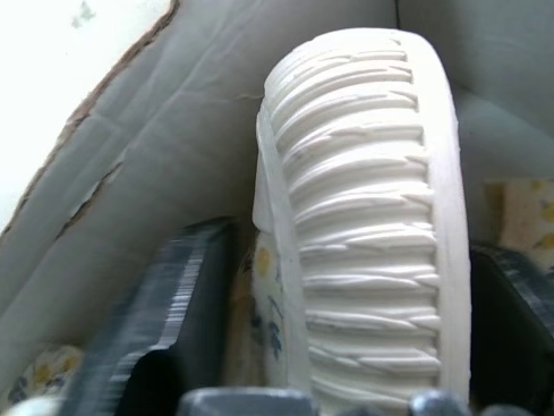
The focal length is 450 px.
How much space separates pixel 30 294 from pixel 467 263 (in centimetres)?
6.9

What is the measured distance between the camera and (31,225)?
68 mm

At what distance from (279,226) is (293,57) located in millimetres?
29

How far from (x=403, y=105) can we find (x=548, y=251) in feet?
0.174

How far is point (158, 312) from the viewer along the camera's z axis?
64mm

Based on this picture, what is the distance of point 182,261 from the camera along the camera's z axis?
0.241ft

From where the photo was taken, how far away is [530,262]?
0.230 ft

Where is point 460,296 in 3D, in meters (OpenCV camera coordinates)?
(0.025, 0.012, 0.059)

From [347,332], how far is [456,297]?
0.016 meters

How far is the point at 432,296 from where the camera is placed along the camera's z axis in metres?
0.059

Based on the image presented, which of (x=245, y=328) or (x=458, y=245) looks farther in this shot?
(x=245, y=328)

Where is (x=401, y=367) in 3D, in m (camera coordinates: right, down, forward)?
(0.017, 0.022, 0.059)

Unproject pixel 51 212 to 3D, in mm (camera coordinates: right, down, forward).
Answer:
(-34, 1, 70)

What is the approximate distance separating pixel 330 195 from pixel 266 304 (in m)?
0.023

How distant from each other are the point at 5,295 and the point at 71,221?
0.053 ft

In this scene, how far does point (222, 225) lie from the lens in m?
0.086

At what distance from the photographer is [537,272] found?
0.222 feet

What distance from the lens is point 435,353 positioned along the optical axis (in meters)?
0.059

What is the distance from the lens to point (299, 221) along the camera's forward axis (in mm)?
69

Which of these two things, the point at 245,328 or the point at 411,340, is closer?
the point at 411,340
